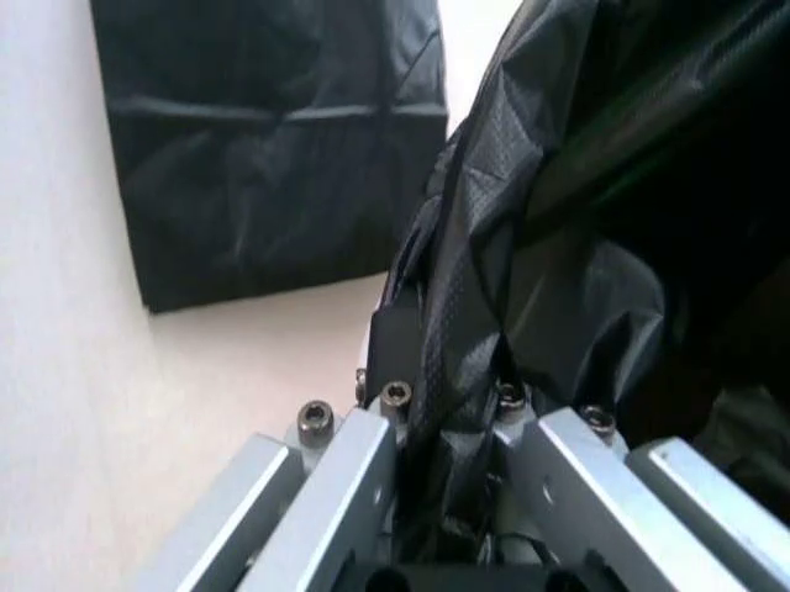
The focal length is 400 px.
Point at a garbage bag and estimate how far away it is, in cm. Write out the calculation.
Pixel: (278, 126)
Endpoints: (115, 157), (445, 110)
Apparent size = √((445 - 115)² + (157 - 110)²) = 333 px
Physical size ≈ 29.6 cm
Distance from the camera = focal length · physical size / apparent size = 400 · 29.6 / 333 = 35.6 cm
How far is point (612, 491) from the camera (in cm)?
6.7
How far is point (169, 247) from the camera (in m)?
0.323
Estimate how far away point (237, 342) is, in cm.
38.2
